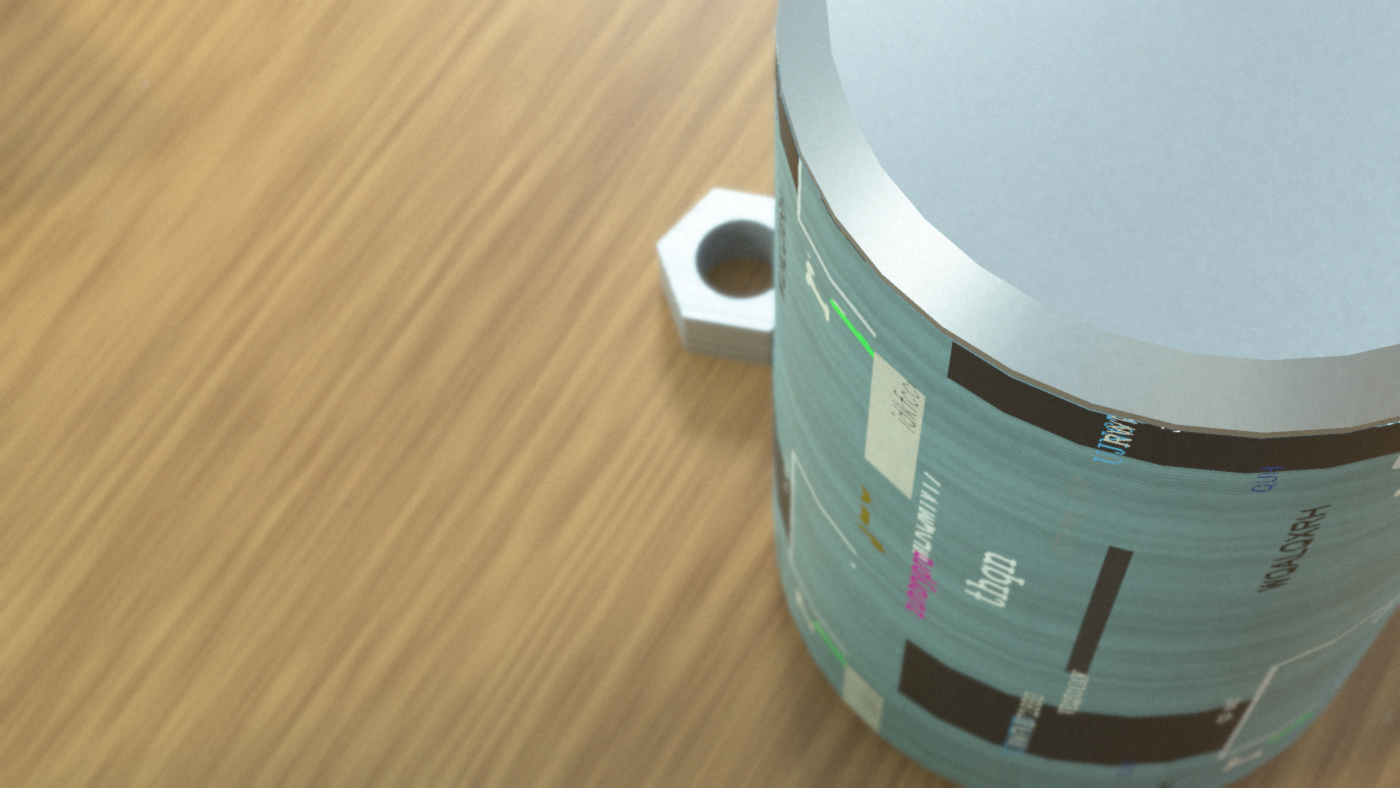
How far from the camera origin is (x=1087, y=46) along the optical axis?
175 millimetres

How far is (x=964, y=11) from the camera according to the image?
17.7cm

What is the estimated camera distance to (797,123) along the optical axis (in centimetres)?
17.7

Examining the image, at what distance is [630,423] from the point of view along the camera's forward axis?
28.4 centimetres

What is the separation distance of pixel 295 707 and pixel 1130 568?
0.391 ft

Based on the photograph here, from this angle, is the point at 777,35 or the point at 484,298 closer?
the point at 777,35

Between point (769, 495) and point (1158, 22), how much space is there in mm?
115

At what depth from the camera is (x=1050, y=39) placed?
17.5 centimetres

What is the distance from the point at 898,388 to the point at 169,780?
0.404 ft

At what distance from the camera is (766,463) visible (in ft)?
0.92

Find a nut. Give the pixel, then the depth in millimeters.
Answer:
(701, 251), 287 millimeters

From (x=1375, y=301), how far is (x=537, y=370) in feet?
0.47

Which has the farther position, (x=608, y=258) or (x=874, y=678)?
(x=608, y=258)

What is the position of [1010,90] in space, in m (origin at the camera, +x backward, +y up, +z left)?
(-0.173, 0.024, -0.025)

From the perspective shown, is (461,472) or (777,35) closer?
(777,35)

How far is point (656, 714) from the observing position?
0.872 feet

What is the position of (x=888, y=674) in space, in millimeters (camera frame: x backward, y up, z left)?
(-240, -31, -21)

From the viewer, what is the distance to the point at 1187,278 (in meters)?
0.17
